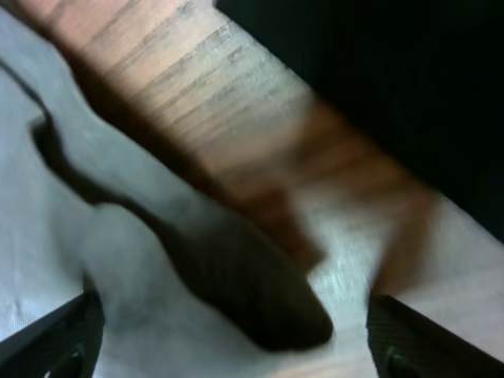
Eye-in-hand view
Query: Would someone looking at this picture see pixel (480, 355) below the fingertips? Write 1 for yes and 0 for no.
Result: 1.
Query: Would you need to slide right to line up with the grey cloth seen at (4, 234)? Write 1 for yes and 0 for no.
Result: 0
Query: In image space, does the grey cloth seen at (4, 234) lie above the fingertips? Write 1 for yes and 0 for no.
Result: 1.
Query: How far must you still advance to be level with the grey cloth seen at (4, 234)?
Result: ~0.026 m.
